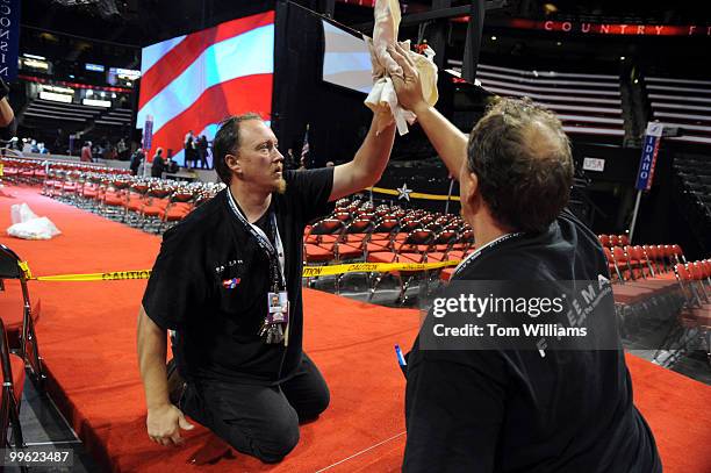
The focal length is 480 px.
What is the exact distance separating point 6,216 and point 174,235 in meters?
8.16

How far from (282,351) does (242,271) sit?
1.40ft

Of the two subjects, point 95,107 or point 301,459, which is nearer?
point 301,459

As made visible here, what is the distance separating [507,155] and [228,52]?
1693cm

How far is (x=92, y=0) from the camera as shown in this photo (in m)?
20.9

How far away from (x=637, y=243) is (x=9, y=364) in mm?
17392

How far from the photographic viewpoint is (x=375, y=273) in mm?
6742

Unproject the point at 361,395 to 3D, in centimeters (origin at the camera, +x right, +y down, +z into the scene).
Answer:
(4, 93, 284)

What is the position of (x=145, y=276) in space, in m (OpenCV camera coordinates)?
(-1.48, 0.28, 3.41)

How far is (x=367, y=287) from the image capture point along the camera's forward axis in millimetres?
6629

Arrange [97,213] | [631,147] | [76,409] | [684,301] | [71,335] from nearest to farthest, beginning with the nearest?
[76,409] < [71,335] < [684,301] < [97,213] < [631,147]

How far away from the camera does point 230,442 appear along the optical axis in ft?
6.81

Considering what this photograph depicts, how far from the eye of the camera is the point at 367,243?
23.9 feet

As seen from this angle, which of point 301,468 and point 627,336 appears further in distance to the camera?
point 627,336

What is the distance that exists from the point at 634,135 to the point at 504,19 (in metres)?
8.09

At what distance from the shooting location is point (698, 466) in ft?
8.12

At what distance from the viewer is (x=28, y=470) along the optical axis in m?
2.06

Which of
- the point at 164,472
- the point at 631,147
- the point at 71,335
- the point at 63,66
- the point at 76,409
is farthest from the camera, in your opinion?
the point at 63,66

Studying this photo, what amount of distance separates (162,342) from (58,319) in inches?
85.4

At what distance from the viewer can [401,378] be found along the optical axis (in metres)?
3.13

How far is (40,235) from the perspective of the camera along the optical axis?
6.47m

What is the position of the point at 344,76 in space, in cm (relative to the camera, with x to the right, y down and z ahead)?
(-36, -521, 1570)

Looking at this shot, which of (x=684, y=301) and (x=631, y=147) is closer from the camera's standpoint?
(x=684, y=301)
